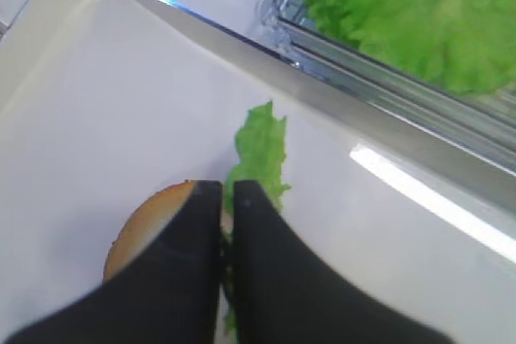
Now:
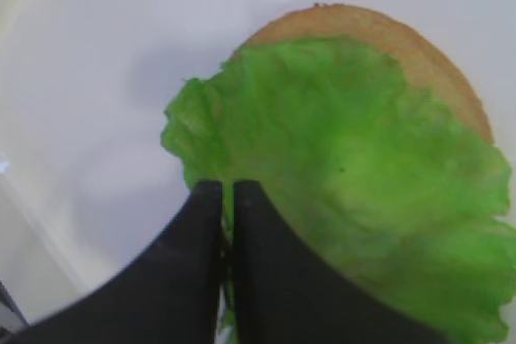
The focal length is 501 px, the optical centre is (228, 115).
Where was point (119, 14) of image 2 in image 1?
[42, 189]
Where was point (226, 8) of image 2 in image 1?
[125, 183]
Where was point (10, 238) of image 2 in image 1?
out of view
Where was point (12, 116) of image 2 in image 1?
out of view
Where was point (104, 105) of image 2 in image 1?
[24, 263]
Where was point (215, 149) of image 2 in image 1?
hidden
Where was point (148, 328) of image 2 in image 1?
on the gripper
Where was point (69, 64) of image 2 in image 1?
out of view
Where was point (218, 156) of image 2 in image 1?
hidden
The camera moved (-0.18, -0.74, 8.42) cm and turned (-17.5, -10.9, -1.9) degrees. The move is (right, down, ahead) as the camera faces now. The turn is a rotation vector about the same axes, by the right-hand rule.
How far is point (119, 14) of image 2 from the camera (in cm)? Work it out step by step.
Same point in image 1: (42, 189)
Lens distortion: small
Without the rotation = (42, 189) rotated by (17.5, 10.9, 1.9) degrees = (145, 30)
Disparity in x = 145 - 119 = 26 px
Pixels from centre = 145 - 228 = -83 px
Depth = (focal length * move right - pixels from centre * move ahead) / disparity = (501 * (-0.18) - (-83) * 8.42) / 26 = (-90.18 - (-698.86)) / 26 = 608.68 / 26 = 23.4 cm
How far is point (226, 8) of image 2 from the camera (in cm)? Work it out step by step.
Same point in image 1: (125, 183)
Lens distortion: small
Without the rotation = (125, 183) rotated by (17.5, 10.9, 1.9) degrees = (222, 27)
Disparity in y = 27 - 8 = 19 px
Pixels from centre = 27 - 115 = -88 px
Depth = (focal length * move down - pixels from centre * move ahead) / disparity = (501 * (-0.74) - (-88) * 8.42) / 19 = (-370.74 - (-740.96)) / 19 = 370.22 / 19 = 19.5 cm
